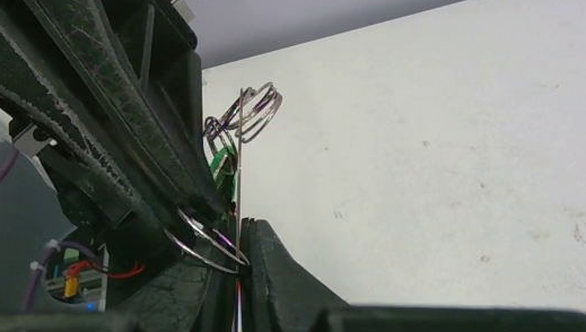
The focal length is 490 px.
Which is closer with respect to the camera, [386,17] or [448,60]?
[448,60]

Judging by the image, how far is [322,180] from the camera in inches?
19.35

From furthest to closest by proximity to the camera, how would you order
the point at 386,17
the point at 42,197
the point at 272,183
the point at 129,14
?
the point at 386,17 → the point at 42,197 → the point at 272,183 → the point at 129,14

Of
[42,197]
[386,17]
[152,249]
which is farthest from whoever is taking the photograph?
[386,17]

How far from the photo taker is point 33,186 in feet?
1.803

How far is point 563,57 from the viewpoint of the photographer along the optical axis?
0.560 meters

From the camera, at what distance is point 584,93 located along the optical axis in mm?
519

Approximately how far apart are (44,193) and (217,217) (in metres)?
0.498

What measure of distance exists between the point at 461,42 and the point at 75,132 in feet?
1.887

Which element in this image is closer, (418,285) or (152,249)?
(418,285)

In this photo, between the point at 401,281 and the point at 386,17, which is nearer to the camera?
the point at 401,281

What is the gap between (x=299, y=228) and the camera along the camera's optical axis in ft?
1.491

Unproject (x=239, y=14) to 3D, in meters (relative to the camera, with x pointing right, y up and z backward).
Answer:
(-0.071, 0.200, -0.641)

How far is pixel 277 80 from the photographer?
61.4cm

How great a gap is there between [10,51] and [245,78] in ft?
1.715

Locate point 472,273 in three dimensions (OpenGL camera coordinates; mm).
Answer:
(141, -85, -402)

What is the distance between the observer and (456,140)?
0.501 m

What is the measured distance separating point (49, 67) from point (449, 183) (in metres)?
0.408

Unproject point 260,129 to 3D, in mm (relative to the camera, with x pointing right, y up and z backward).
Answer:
(-37, 40, -540)

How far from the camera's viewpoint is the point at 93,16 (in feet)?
0.369

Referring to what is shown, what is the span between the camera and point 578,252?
15.81 inches

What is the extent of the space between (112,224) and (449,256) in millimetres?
272

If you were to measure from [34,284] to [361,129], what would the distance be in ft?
1.198
